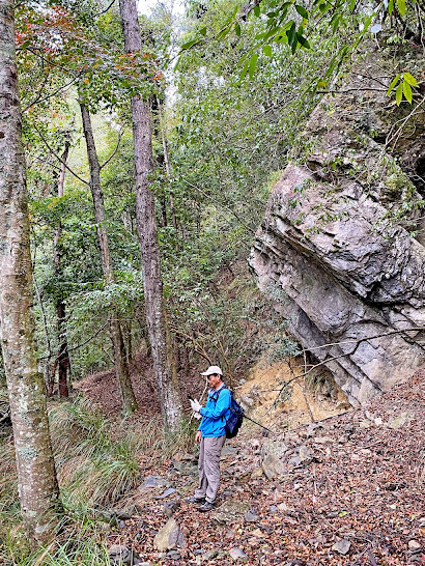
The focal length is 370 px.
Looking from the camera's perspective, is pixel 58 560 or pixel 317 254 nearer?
pixel 58 560

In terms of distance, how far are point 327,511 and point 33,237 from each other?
349 inches

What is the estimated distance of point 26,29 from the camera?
4549 millimetres

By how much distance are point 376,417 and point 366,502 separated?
83.8 inches

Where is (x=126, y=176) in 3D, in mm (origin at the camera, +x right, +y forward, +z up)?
(-2916, 12386, 3625)

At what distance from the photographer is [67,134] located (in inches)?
402

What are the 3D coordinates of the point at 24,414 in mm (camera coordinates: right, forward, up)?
(-1633, 3181, -1134)

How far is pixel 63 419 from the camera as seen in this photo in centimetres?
629

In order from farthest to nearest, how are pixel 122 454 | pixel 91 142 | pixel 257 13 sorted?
pixel 91 142
pixel 122 454
pixel 257 13

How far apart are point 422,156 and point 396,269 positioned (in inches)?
94.8

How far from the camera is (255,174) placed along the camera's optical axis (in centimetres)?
1024

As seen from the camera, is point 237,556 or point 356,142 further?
point 356,142

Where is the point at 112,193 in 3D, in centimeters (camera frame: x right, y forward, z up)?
(-349, 1268, 313)

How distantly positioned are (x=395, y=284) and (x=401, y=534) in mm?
4230

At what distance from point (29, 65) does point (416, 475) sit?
885 centimetres

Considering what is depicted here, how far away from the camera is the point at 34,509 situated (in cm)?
324

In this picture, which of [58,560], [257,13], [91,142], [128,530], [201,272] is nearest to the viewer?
[257,13]

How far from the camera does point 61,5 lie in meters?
6.27

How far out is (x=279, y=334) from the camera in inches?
338

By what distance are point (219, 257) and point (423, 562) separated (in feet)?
27.9

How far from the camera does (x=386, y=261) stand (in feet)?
21.5

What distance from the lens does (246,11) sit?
2018 mm

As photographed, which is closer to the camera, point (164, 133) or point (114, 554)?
point (114, 554)
